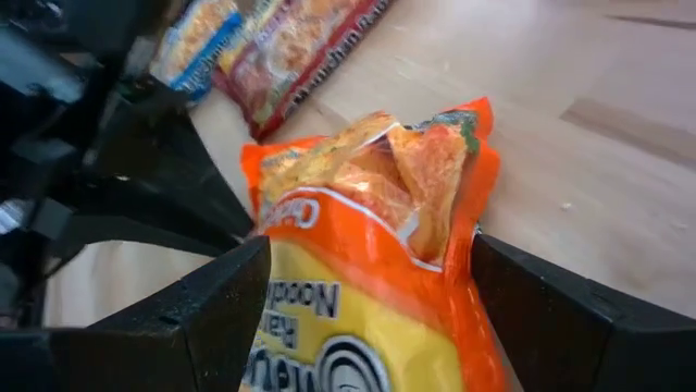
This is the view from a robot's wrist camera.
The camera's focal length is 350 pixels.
Under 3.2 centimeters from the camera, the spot at (588, 304)?
Answer:
nope
What's the distance to the spot at (370, 356) from the camera position?
Answer:
Measured from the camera, the spot at (370, 356) is 9.1 centimeters away.
What's the z-distance of the spot at (123, 144) from the camera?
Answer:
The range from the camera to the spot at (123, 144) is 14.1 centimeters.
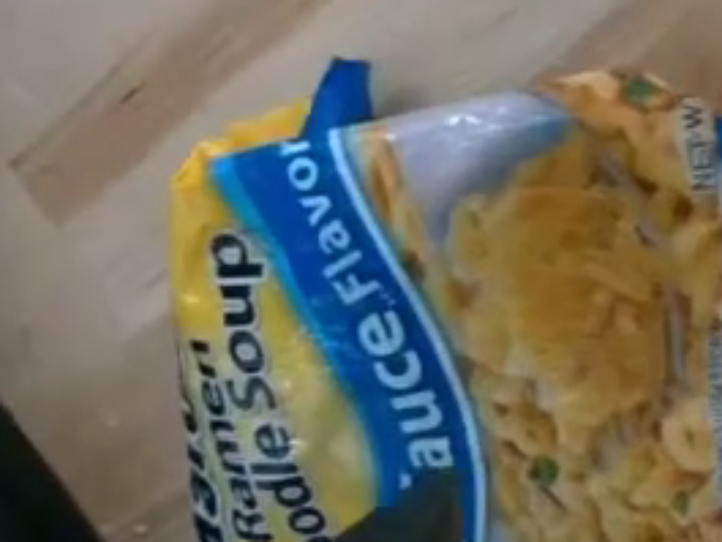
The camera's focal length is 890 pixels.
Under 5 centimeters from the camera, the spot at (478, 224)?
Answer:
nope
What's the distance to the spot at (156, 475) from the camera position?
Answer:
Measured from the camera, the spot at (156, 475) is 21.3 centimeters away.
What's the z-distance of the spot at (625, 284) from the camera?
Answer:
The range from the camera to the spot at (625, 284) is 11.5 centimeters.
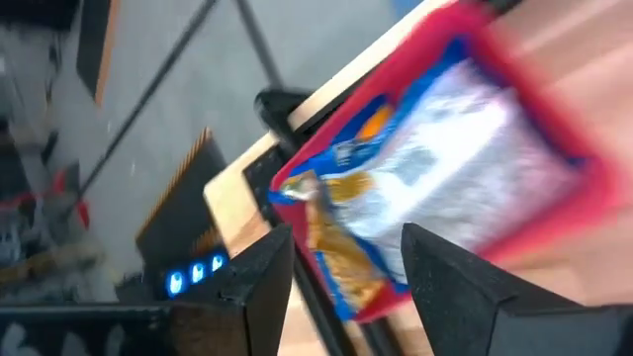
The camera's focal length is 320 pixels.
Under 10 centimeters from the camera, the spot at (611, 212)?
Answer:
nope
What's the distance to the spot at (158, 40) from the camera position?
Answer:
Measured from the camera, the spot at (158, 40) is 184.7 centimeters away.
What's the z-distance of the spot at (538, 151) from the camera?
Answer:
The range from the camera to the spot at (538, 151) is 15.7 centimeters.
